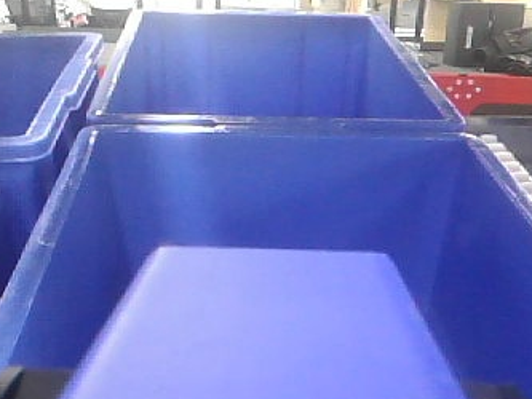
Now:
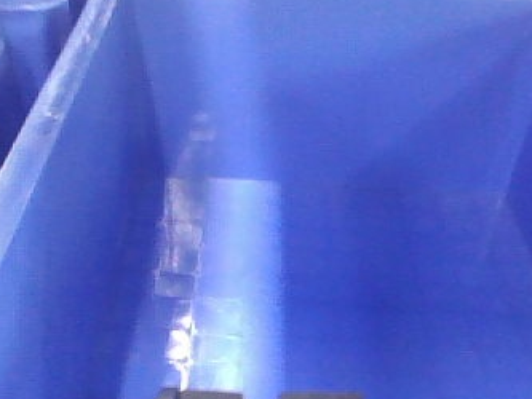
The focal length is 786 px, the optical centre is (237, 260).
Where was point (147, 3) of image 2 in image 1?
[119, 153]
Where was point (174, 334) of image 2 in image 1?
out of view
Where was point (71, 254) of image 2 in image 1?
[60, 357]
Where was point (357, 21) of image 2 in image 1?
[292, 161]
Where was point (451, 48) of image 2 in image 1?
[372, 180]
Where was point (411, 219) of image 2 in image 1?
hidden
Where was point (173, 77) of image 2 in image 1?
[140, 212]
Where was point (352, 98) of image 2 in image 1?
[293, 224]
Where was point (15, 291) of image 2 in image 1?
hidden
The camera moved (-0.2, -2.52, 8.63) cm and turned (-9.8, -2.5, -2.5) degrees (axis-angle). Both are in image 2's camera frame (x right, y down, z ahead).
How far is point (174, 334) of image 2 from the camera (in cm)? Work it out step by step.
Match in image 1: out of view, so can't triangulate
Depth ≈ 50.4 cm
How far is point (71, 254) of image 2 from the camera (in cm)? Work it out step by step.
Match in image 1: (60, 357)
Lens distortion: small
Corrected for the turn = (60, 357) rotated by (9.8, 2.5, 2.5) degrees = (96, 215)
Shift in y = 215 - 254 = -39 px
Pixels from centre = 215 - 260 = -45 px
Depth = (focal length × move down - pixels from centre × move ahead) / shift = (786 × (-2.52) - (-45) × 8.63) / (-39) = (-1980.72 - (-388.35)) / (-39) = -1592.37 / (-39) = 40.8 cm
